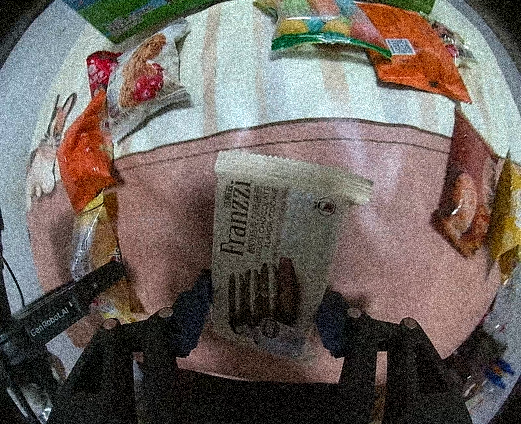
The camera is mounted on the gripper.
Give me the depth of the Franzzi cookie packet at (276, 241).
About 8.1 centimetres.
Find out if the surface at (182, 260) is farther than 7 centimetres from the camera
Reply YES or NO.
YES.
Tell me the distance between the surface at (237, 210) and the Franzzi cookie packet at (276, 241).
About 2.0 centimetres.
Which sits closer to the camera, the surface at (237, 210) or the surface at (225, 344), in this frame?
The surface at (237, 210).
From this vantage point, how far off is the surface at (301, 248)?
About 7.9 centimetres.
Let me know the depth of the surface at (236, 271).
About 9.0 centimetres.
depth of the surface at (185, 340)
About 6.3 centimetres.
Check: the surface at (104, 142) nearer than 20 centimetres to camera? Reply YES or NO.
YES.
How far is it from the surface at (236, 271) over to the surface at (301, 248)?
About 3.2 centimetres.
